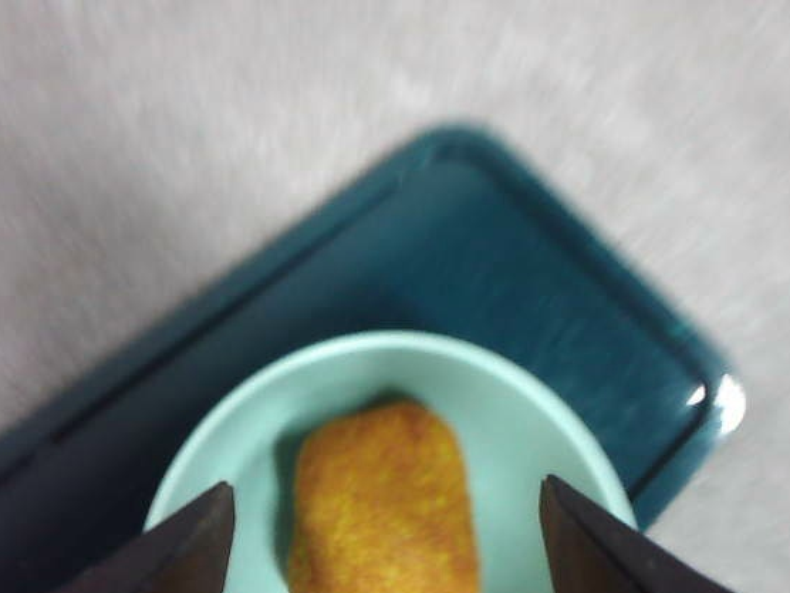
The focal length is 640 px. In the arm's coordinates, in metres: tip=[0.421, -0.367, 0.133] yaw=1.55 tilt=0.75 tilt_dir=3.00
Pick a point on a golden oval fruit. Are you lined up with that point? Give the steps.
Golden oval fruit: pixel (382, 535)
Where the gripper would land if it went straight down: (373, 526)
Gap right in the picture ≈ 0.002 m
Gap up in the picture ≈ -0.002 m
Picture right, in the arm's axes = (cos(yaw), sin(yaw)) = (cos(1.55), sin(1.55)) = (0.021, 1.000)
Picture up, in the arm's axes = (-sin(yaw), cos(yaw)) = (-1.000, 0.021)
Move = gap right · picture right + gap up · picture up = 0.002 · (0.021, 1.000) + (-0.002) · (-1.000, 0.021) = (0.002, 0.002) m
Target = tip + move = (0.421, -0.367) + (0.002, 0.002) = (0.423, -0.365) m
Length of the move = √(0.002² + 0.002²) = 0.003 m
Lined up (within 0.02 m)? 0.003 < 0.02, so yes
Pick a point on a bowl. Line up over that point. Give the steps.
Bowl: pixel (522, 413)
Where the gripper would land if it went straight down: (373, 526)
Gap right in the picture ≈ 0.042 m
Gap up in the picture ≈ 0.032 m
Picture right, in the arm's axes = (cos(yaw), sin(yaw)) = (cos(1.55), sin(1.55)) = (0.021, 1.000)
Picture up, in the arm's axes = (-sin(yaw), cos(yaw)) = (-1.000, 0.021)
Move = gap right · picture right + gap up · picture up = 0.042 · (0.021, 1.000) + 0.032 · (-1.000, 0.021) = (-0.031, 0.043) m
Target = tip + move = (0.421, -0.367) + (-0.031, 0.043) = (0.390, -0.324) m
Length of the move = √((-0.031)² + 0.043²) = 0.053 m
Already lined up (within 0.02 m)? 0.053 ≥ 0.02, so no
